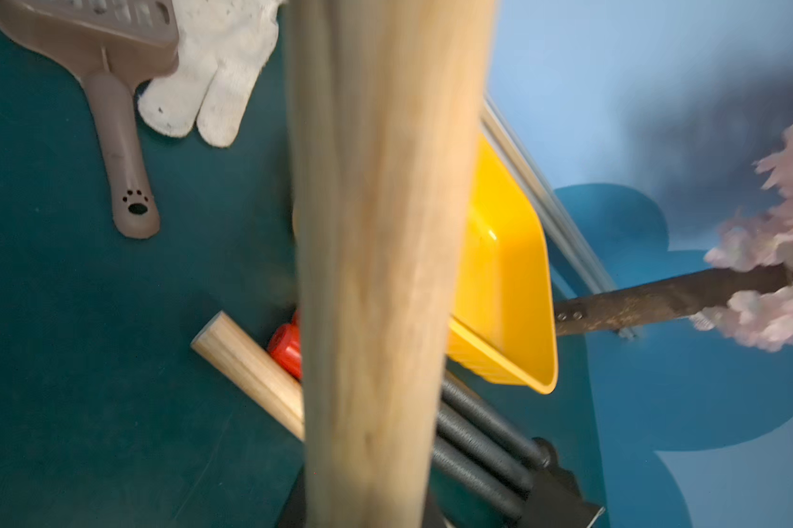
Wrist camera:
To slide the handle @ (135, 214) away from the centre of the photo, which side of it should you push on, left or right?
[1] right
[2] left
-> 1
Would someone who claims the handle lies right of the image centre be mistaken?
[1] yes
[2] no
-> 1
